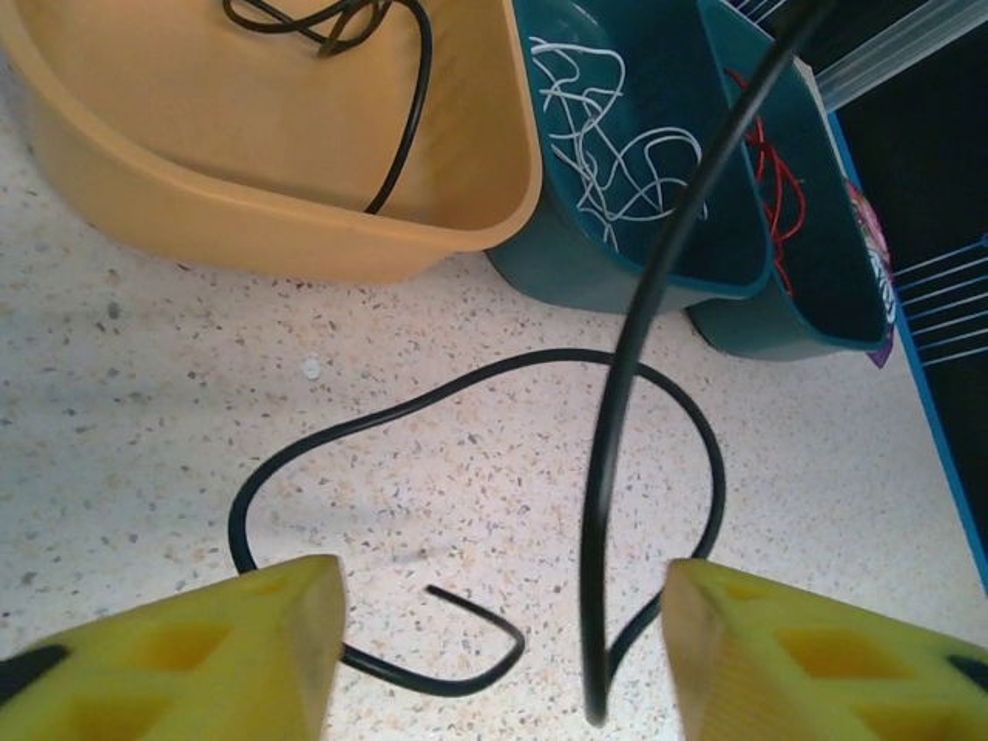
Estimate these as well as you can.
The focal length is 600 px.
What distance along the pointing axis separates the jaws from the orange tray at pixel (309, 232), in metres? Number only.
0.099

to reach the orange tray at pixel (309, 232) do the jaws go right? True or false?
False.

